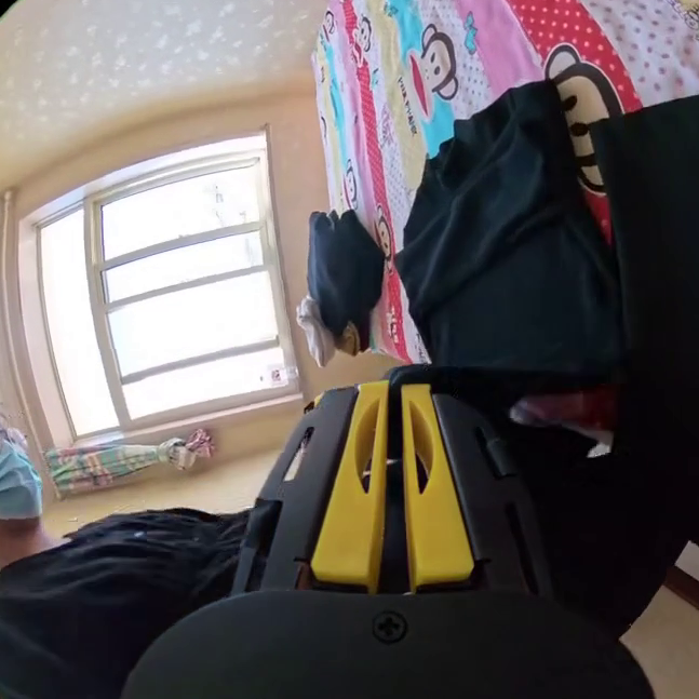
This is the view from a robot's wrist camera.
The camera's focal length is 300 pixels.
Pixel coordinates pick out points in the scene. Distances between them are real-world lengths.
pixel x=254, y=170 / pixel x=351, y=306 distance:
159 cm
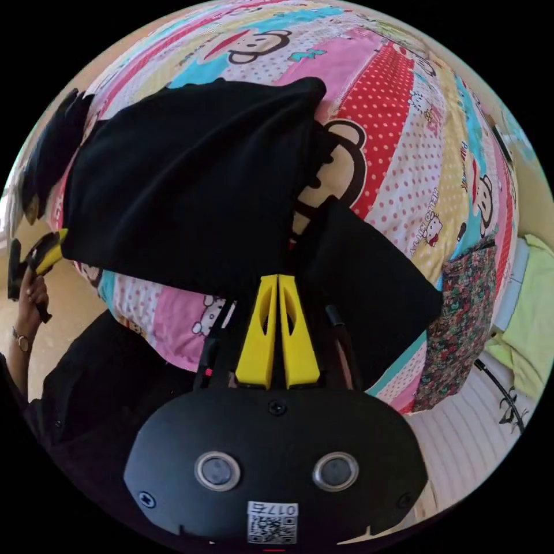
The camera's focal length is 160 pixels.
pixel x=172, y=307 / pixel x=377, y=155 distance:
36 cm
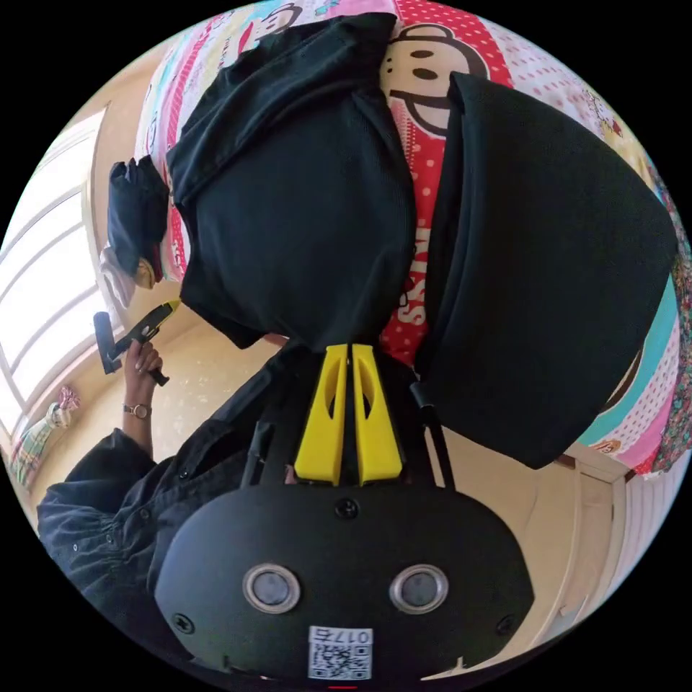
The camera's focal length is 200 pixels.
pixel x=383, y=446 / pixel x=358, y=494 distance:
2 cm
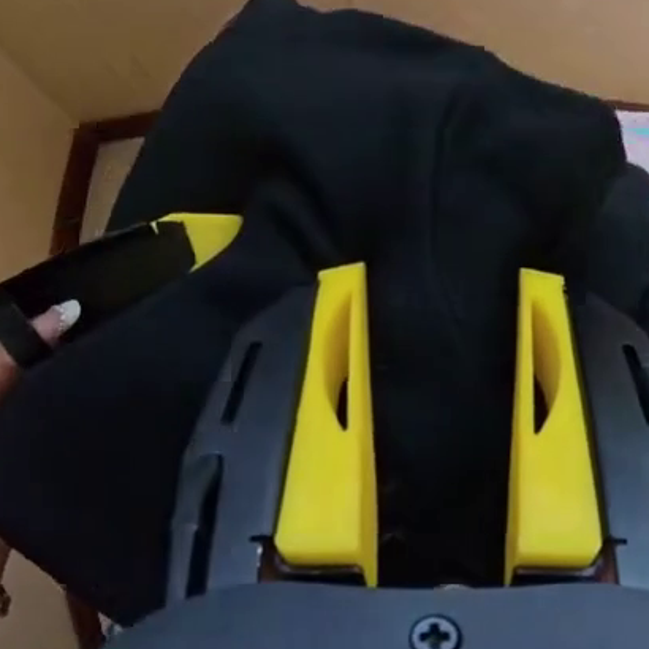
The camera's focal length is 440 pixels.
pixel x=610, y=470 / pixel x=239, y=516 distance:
6 cm
